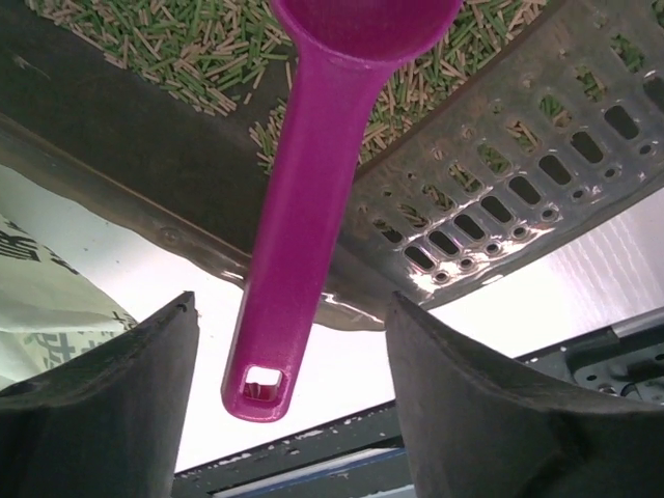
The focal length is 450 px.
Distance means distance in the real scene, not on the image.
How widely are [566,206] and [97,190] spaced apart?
144mm

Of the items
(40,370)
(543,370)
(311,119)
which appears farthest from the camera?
(543,370)

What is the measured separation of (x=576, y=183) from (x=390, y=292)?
0.221 ft

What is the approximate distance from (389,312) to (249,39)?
122 millimetres

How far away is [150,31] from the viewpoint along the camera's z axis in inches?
6.81

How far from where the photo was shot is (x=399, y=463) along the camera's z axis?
15.66 inches

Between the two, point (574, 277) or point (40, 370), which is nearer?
point (40, 370)

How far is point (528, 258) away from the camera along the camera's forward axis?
0.16m

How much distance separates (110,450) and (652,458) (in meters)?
0.08

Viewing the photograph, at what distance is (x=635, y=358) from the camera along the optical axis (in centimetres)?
31.2

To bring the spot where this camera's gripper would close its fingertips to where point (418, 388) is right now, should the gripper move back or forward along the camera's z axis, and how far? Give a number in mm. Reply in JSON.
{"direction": "back", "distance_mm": 39}

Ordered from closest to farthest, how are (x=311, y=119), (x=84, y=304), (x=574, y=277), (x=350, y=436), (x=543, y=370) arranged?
(x=311, y=119) < (x=84, y=304) < (x=574, y=277) < (x=543, y=370) < (x=350, y=436)

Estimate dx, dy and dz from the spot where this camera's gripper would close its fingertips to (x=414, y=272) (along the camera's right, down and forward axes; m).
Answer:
(0.042, -0.009, 0.012)

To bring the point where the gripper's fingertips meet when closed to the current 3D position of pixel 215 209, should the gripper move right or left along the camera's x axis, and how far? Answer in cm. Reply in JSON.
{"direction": "left", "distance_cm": 2.6}

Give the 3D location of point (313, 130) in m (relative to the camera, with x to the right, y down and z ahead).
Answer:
(-0.004, -0.028, 0.104)

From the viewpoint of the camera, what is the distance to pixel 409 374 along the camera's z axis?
4.67 inches

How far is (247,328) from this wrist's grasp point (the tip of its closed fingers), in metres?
0.03

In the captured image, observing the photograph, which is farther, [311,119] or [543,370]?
[543,370]

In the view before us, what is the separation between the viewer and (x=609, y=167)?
0.14 m

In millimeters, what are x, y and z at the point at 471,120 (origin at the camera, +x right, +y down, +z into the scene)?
(40, -37, 133)

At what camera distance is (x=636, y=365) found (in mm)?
317

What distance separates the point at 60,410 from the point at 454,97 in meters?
0.12

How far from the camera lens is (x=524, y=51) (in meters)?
0.12

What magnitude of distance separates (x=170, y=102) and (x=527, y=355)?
0.884ft

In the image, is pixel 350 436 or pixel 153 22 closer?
pixel 153 22

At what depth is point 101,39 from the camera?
0.573 feet

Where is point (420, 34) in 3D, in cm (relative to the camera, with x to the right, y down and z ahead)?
(1.9, -4.6, 9.8)
